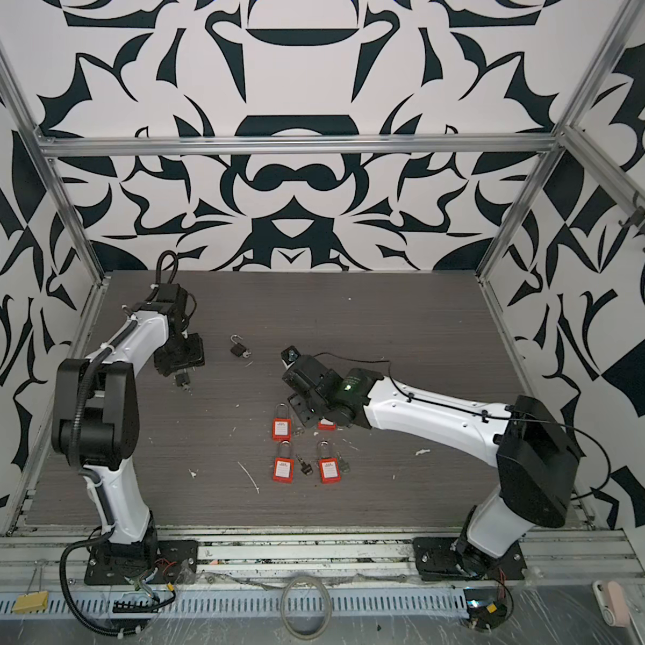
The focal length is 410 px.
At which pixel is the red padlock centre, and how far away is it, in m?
(330, 471), 0.847 m
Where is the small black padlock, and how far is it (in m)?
(238, 349), 1.065 m
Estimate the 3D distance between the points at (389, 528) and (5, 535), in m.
0.78
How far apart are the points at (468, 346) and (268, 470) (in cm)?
61.9
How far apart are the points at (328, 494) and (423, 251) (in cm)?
77.2
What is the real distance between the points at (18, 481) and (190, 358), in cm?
47.3
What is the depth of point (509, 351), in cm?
110.9
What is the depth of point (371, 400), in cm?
57.5
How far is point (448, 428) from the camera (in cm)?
50.6
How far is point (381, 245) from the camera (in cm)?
123.3
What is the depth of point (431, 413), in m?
0.53
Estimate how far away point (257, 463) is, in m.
0.88
